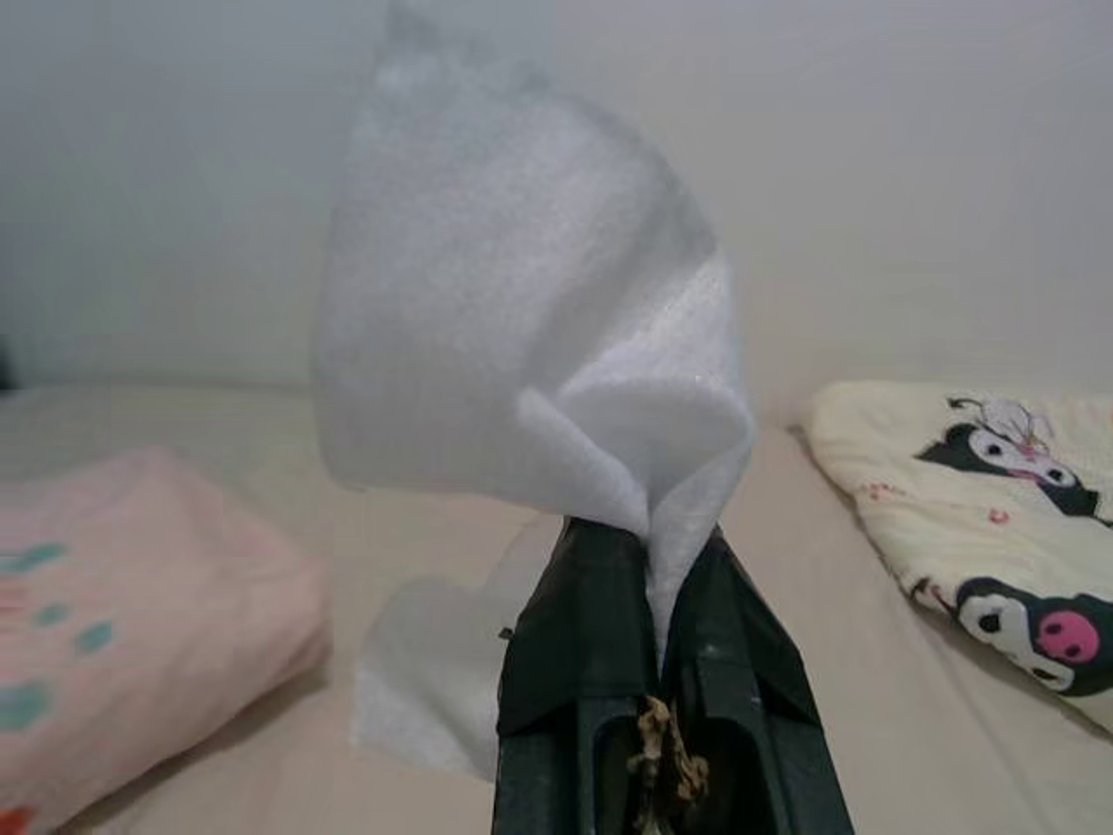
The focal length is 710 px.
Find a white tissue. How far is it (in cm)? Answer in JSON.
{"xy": [527, 331], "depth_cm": 8.5}
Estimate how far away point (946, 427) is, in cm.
90.1
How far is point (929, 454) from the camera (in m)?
0.86
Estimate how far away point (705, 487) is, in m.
0.08
